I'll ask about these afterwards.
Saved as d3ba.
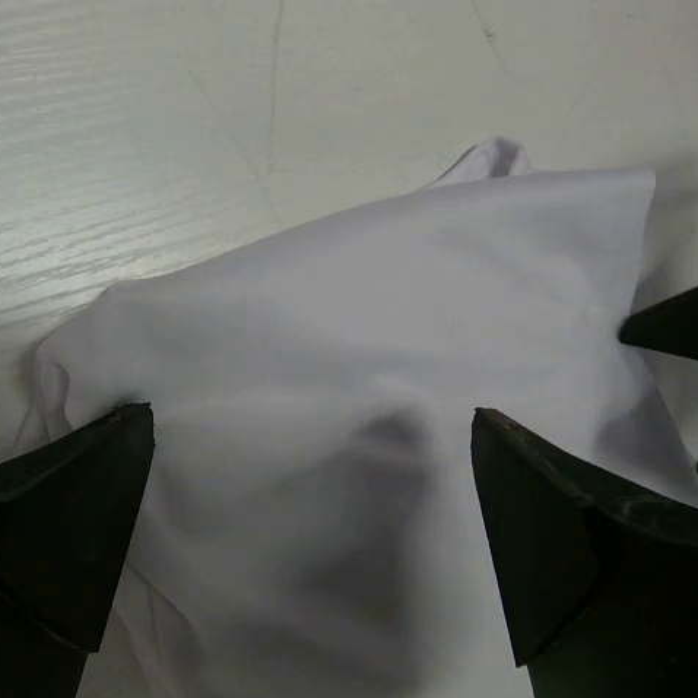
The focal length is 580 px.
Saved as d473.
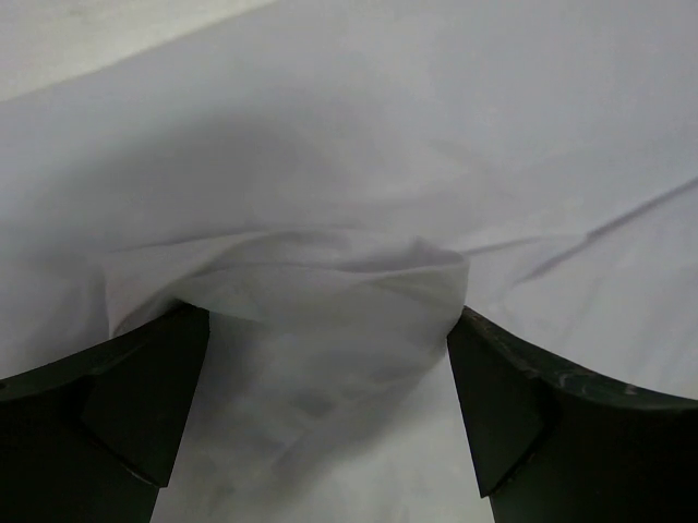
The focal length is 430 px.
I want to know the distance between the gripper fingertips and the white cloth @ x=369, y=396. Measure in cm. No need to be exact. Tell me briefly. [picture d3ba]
Close to 4 centimeters.

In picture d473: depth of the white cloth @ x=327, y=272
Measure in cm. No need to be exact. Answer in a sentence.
Its depth is about 15 centimeters.

